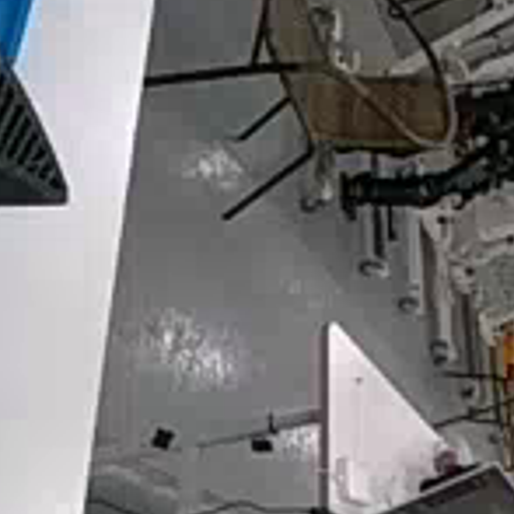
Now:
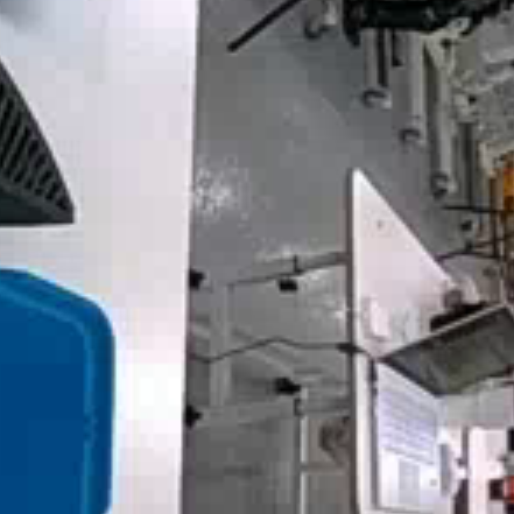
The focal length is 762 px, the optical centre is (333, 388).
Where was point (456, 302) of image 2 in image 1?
[448, 465]
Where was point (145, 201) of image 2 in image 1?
[43, 333]
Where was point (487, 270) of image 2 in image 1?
[491, 437]
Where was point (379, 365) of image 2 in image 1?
out of view
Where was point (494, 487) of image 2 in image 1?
out of view
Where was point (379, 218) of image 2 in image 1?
[358, 373]
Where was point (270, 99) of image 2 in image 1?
[265, 266]
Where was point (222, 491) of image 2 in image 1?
out of view
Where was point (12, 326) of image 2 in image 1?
out of view
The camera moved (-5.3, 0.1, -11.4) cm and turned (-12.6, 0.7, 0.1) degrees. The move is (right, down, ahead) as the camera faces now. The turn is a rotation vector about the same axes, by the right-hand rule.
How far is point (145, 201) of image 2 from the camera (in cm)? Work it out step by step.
Match in image 1: (43, 333)
Lens distortion: small
With the camera's turn undone = (43, 333) rotated by (12.6, -0.7, -0.1) degrees = (20, 159)
Disparity in x = 20 - 145 = -125 px
Pixels from centre = 20 - 333 = -313 px
Depth = (focal length · move right - pixels from centre · move ahead) / disparity = (762 · (-5.3) - (-313) · (-11.4)) / (-125) = (-4038.6 - 3568.2) / (-125) = -7606.8 / (-125) = 60.9 cm
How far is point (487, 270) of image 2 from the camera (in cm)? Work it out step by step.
Match in image 1: (491, 437)
Lens distortion: small
With the camera's turn undone = (491, 437) rotated by (12.6, -0.7, -0.1) degrees = (483, 268)
Disparity in x = 483 - 487 = -4 px, too small to triangulate
Depth ≈ 556.8 cm
